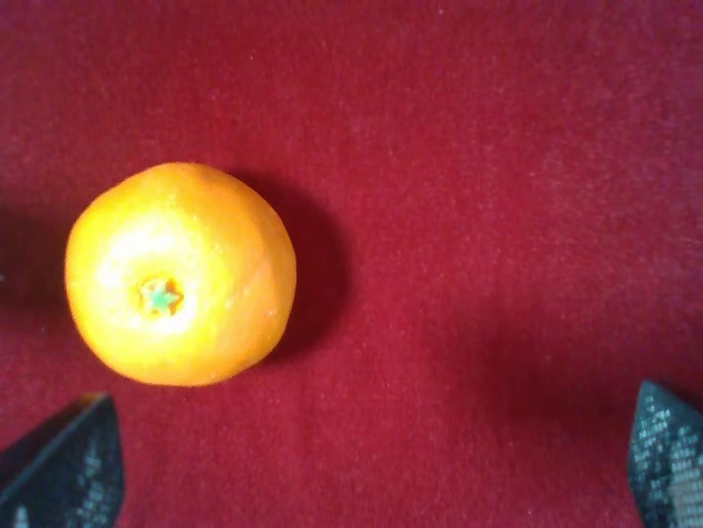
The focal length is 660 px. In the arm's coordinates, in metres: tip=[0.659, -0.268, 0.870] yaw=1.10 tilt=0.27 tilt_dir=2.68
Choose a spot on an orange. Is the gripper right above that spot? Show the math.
Orange: pixel (181, 257)
Going straight down, the gripper lands at: (360, 299)
Gap right in the image ≈ -0.056 m
Gap up in the image ≈ 0.023 m
Image right, in the arm's axes = (cos(yaw), sin(yaw)) = (cos(1.10), sin(1.10)) = (0.454, 0.891)
Image up, in the arm's axes = (-sin(yaw), cos(yaw)) = (-0.891, 0.454)
Move = gap right * image right + gap up * image up = -0.056 * (0.454, 0.891) + 0.023 * (-0.891, 0.454) = (-0.046, -0.039) m
Target = tip + move = (0.659, -0.268) + (-0.046, -0.039) = (0.613, -0.307) m
Distance to move = sqrt((-0.046)^2 + (-0.039)^2) = 0.060 m
Lined up (within 0.02 m)? 0.060 >= 0.02, so no
